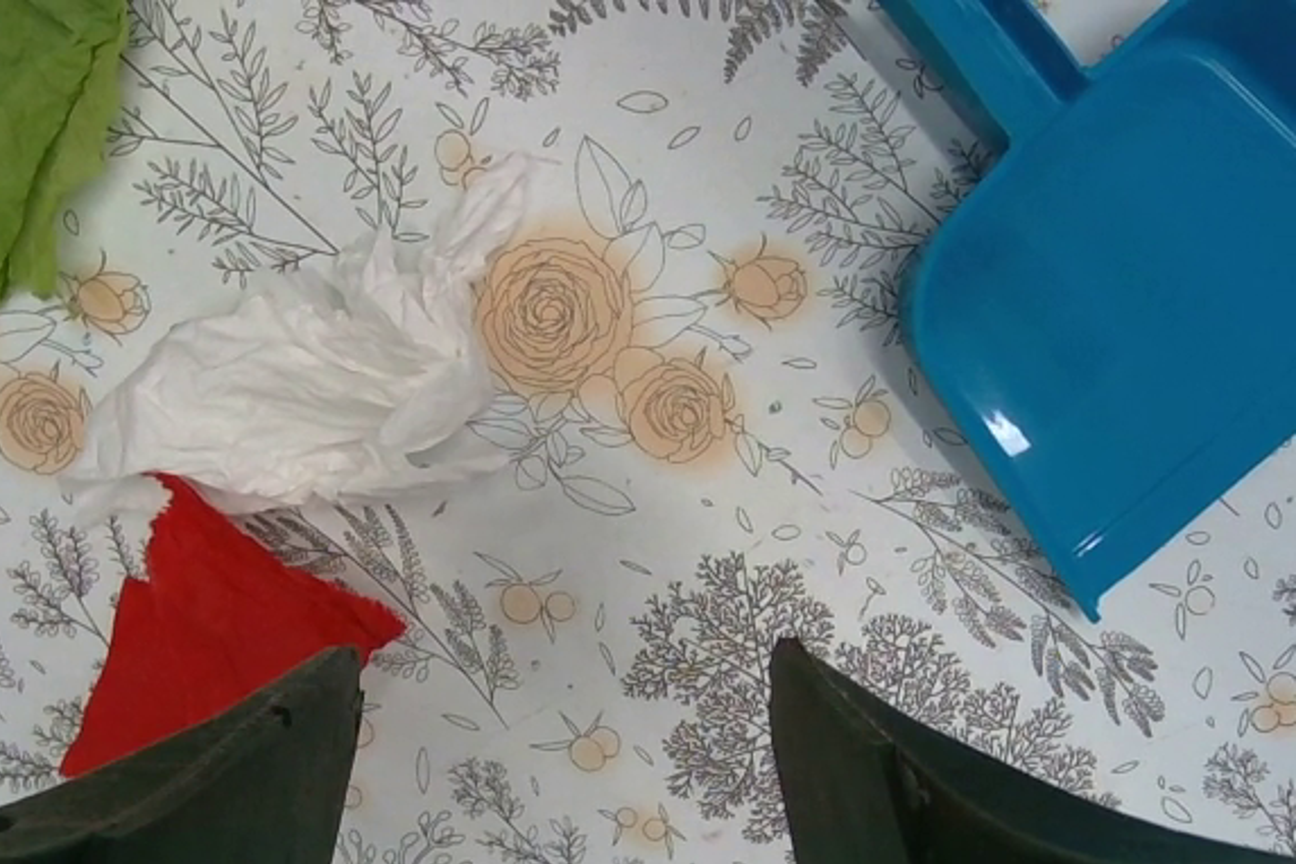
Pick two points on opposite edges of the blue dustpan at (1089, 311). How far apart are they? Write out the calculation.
True span ≈ 13.3 cm
Edges: (1089, 71), (1089, 614)
Apparent span = 614 - 71 = 543 px
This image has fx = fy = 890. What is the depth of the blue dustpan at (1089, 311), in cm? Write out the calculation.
Depth = focal length · true span / apparent span = 890 · 13.3 / 543 = 21.8 cm
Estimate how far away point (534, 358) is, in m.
0.23
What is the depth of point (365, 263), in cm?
20.9
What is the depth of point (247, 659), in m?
0.23
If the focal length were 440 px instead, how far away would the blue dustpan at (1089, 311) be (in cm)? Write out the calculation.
Depth = focal length · true span / apparent span = 440 · 13.3 / 543 = 10.8 cm
